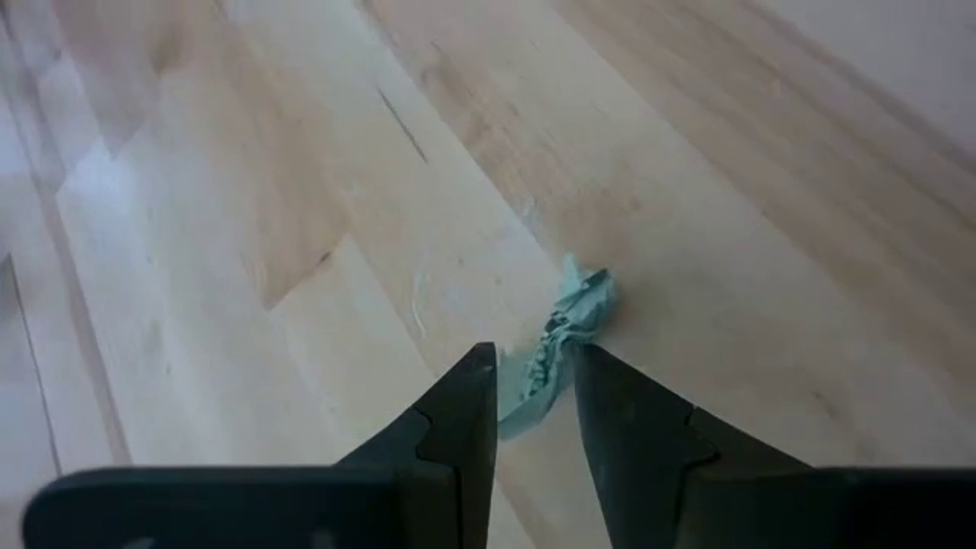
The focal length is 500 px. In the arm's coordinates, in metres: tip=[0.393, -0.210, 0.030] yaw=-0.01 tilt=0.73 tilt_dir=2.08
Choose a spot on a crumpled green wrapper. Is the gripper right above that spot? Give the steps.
Crumpled green wrapper: at (557, 339)
Spot straight below the gripper: (549, 368)
Gap right in the image ≈ 0.002 m
Gap up in the image ≈ 0.006 m
Image right, in the arm's axes = (cos(yaw), sin(yaw)) = (cos(-0.01), sin(-0.01)) = (1.000, -0.010)
Image up, in the arm's axes = (-sin(yaw), cos(yaw)) = (0.010, 1.000)
Move = gap right · image right + gap up · image up = 0.002 · (1.000, -0.010) + 0.006 · (0.010, 1.000) = (0.002, 0.006) m
Goal = tip + move = (0.393, -0.210) + (0.002, 0.006) = (0.395, -0.204) m
Length of the move = √(0.002² + 0.006²) = 0.006 m
Lined up (within 0.02 m)? 0.006 < 0.02, so yes
